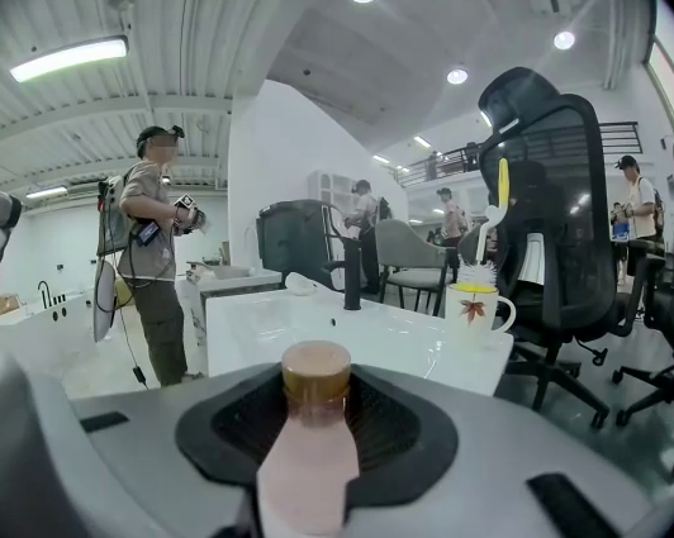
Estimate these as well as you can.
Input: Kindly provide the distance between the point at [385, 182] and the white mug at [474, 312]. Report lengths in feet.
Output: about 14 feet
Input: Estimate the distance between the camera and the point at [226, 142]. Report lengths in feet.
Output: about 8 feet
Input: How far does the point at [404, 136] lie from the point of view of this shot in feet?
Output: about 18 feet
